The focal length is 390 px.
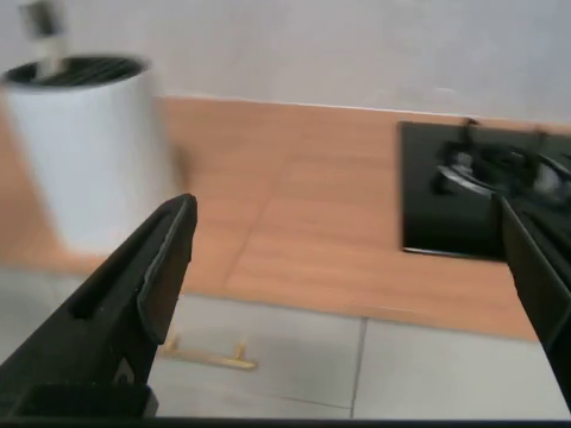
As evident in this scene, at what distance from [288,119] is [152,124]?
0.383 m

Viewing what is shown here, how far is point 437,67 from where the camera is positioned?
76.2 cm

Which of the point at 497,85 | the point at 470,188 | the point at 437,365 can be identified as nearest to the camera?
the point at 437,365

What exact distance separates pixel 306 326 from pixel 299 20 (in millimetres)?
627

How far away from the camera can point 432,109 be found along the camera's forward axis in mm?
812

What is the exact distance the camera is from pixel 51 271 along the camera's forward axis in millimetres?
459

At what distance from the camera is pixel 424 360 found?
0.418 metres

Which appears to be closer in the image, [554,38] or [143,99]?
[143,99]

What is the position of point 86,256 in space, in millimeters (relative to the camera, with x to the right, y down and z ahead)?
(-230, 49, 469)

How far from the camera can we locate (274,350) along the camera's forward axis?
474 millimetres

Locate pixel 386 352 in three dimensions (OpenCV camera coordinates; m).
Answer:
(0.111, 0.154, 0.424)

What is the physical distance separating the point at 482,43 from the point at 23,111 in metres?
0.741

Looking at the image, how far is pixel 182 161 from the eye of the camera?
65.2cm

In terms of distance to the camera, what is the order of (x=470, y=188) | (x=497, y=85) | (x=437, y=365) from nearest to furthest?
(x=437, y=365) < (x=470, y=188) < (x=497, y=85)

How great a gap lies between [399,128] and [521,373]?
480 mm

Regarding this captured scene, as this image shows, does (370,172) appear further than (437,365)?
Yes

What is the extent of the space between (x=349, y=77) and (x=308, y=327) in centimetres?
58.6

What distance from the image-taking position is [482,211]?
519mm

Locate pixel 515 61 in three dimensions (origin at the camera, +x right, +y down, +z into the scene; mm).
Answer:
(445, -296, 717)

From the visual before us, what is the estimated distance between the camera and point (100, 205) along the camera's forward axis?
437 mm

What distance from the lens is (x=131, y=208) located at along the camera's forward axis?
18.13 inches

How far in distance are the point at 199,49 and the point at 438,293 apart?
0.741m
